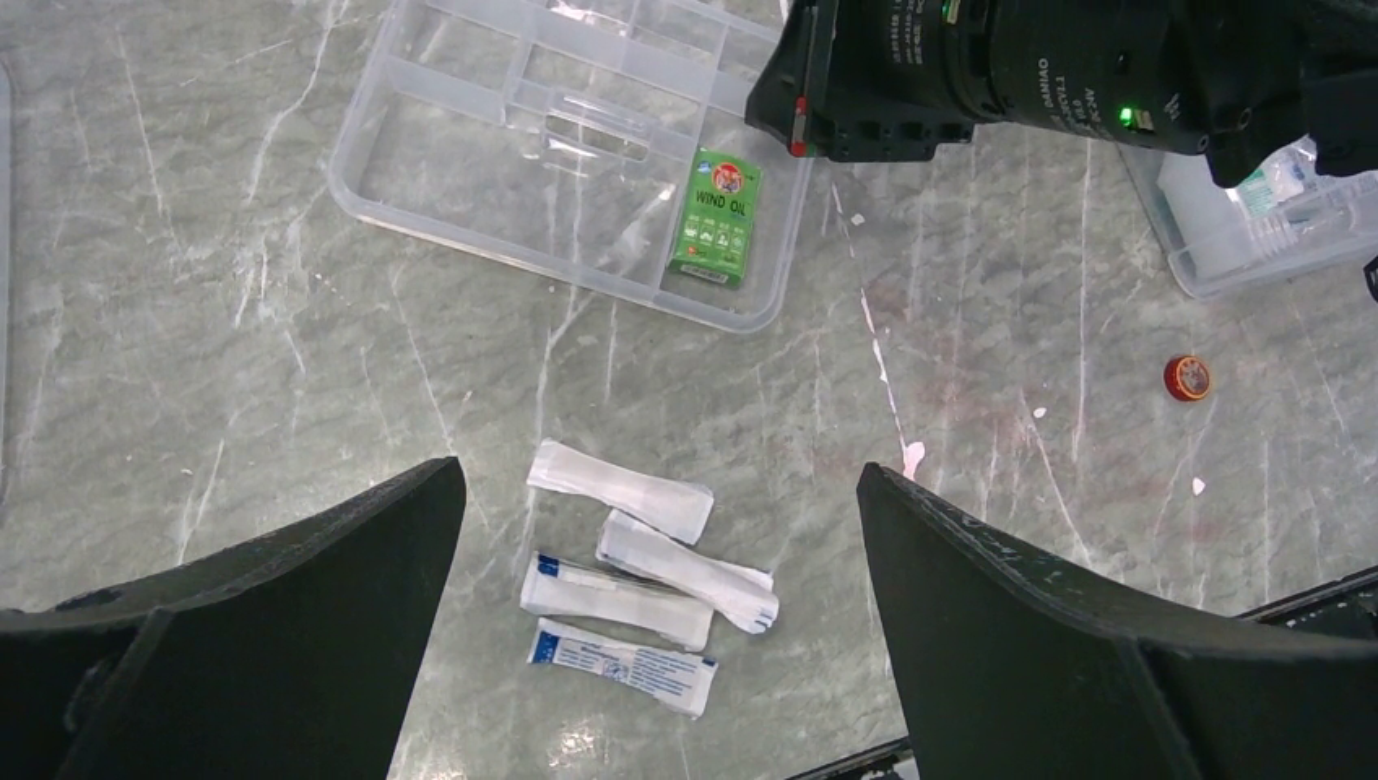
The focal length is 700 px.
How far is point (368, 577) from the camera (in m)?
0.11
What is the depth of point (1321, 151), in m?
0.15
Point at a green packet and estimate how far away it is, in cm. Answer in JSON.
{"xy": [710, 252], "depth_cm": 32.8}
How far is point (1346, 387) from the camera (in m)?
0.42
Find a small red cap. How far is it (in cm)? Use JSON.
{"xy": [1183, 374], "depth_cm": 39.2}
